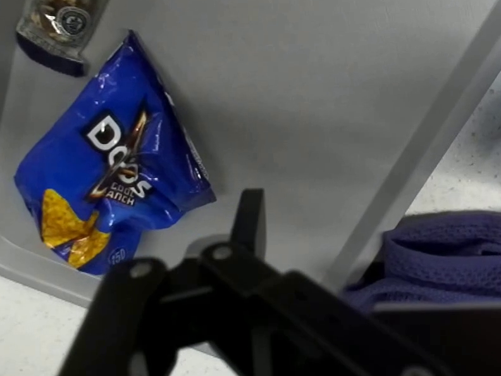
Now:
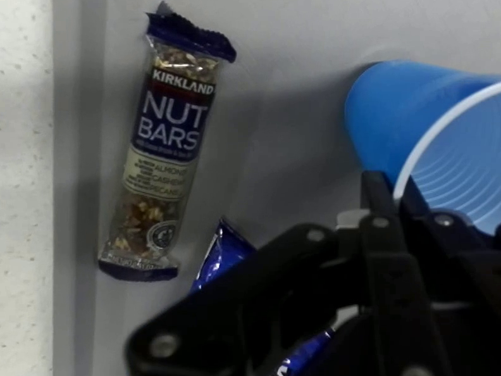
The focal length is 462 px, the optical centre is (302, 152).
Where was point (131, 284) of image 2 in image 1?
[42, 71]
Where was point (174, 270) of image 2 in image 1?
[80, 67]
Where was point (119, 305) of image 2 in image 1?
[30, 87]
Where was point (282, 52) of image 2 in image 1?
out of view
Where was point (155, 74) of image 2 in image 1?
out of view
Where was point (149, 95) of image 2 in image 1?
out of view
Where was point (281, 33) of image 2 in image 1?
out of view
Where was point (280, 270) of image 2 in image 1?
on the gripper
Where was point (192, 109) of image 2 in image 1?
out of view
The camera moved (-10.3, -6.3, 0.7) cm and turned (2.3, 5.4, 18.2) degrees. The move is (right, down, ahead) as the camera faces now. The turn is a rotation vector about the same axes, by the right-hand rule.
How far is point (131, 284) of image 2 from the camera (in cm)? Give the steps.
In image 1: (42, 71)
Lens distortion: small
Without the rotation = (42, 71) rotated by (-2.3, -5.4, -18.2) degrees = (-28, 182)
Parallax in x = -28 − 131 = -159 px
Pixels from centre = -28 − 302 = -330 px
Depth = (focal length × move right − pixels from centre × move ahead) / parallax = (462 × (-10.3) − (-330) × 0.7) / (-159) = (-4758.6 − (-231)) / (-159) = -4527.6 / (-159) = 28.5 cm
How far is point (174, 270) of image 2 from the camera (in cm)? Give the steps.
In image 1: (80, 67)
Lens distortion: small
Without the rotation = (80, 67) rotated by (-2.3, -5.4, -18.2) degrees = (12, 166)
Parallax in x = 12 − 174 = -162 px
Pixels from centre = 12 − 302 = -290 px
Depth = (focal length × move right − pixels from centre × move ahead) / parallax = (462 × (-10.3) − (-290) × 0.7) / (-162) = (-4758.6 − (-203)) / (-162) = -4555.6 / (-162) = 28.1 cm
